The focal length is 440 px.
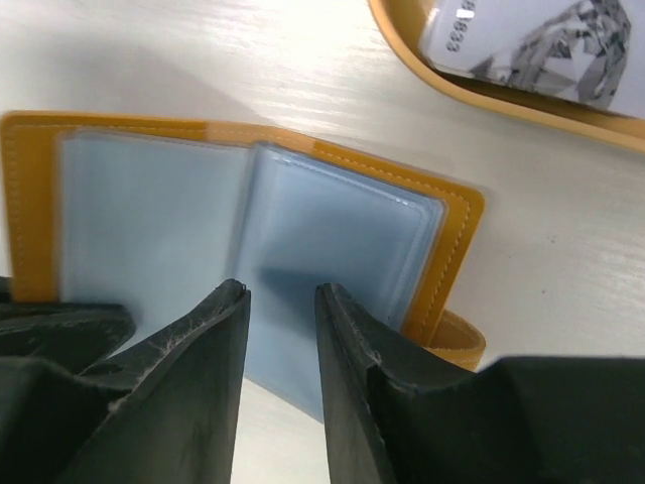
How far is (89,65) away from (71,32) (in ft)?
0.04

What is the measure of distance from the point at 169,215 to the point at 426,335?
0.330ft

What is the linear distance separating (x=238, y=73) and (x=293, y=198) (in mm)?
48

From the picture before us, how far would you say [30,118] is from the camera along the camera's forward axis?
112 mm

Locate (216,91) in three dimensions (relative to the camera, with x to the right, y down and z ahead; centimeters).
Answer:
(-3.9, -5.5, 15.4)

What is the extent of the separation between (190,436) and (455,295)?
119mm

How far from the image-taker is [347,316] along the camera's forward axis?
0.354 feet

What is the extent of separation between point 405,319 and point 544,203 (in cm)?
5.9

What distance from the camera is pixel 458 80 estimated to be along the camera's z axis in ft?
0.37

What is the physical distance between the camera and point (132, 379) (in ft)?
0.21

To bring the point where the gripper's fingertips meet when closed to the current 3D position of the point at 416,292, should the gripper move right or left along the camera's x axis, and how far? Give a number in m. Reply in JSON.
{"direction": "right", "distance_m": 0.046}

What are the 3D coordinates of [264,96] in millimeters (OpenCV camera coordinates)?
(-21, -51, 152)

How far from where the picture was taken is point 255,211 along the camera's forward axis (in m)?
0.16

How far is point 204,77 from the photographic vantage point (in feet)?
0.50

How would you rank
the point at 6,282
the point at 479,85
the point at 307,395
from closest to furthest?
the point at 479,85, the point at 6,282, the point at 307,395

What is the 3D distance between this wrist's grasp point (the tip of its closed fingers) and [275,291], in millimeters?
18

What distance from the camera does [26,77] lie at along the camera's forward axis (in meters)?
0.17

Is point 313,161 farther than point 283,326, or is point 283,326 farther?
point 283,326

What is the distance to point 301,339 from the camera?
16.9 cm

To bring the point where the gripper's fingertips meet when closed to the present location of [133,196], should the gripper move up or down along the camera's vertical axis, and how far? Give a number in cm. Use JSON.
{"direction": "up", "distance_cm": 3.3}

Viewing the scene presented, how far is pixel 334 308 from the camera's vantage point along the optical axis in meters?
0.12

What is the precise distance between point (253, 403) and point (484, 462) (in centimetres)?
18.1

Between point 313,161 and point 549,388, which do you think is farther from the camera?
point 313,161

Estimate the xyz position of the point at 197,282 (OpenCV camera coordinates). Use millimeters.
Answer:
(-49, 16, 167)

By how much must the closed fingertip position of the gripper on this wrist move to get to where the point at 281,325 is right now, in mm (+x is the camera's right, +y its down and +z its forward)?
(-2, 15, 21)

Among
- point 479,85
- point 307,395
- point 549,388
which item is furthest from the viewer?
point 307,395

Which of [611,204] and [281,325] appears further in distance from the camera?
[281,325]
